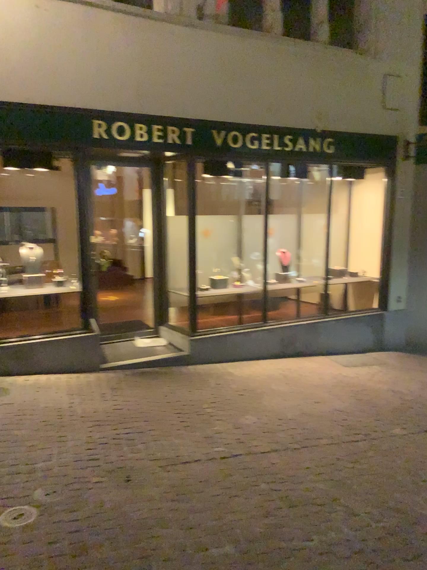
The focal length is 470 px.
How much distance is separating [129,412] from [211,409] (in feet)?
2.57

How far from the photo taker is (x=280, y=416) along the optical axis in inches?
176

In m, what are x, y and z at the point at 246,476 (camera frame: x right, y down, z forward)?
(0.24, 1.38, 3.31)

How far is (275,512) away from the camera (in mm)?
2885

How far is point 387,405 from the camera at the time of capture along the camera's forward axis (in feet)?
16.2

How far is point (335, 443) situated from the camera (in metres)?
3.97

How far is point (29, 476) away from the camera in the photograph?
309 cm

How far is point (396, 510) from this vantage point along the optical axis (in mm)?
3016

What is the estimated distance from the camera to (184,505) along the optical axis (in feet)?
9.48

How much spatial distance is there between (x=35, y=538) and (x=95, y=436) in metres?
1.30

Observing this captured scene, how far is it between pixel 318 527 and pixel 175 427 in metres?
1.62

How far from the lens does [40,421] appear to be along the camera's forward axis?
3.93m

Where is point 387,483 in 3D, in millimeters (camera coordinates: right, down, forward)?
(1239, 1451, 3359)

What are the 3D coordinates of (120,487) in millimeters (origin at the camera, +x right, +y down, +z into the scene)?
(-596, 1343, 3043)

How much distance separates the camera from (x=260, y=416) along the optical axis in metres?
4.45
